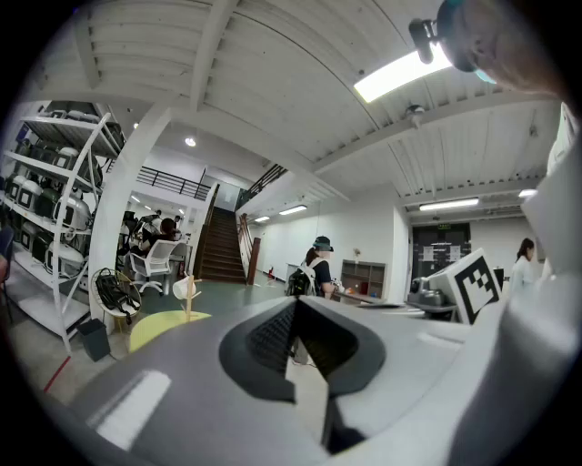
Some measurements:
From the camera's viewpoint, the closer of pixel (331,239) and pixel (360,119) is pixel (360,119).
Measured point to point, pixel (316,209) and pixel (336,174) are 1.45 meters apart.
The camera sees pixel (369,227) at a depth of 2.50 meters.
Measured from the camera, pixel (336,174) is 2.42 meters away.
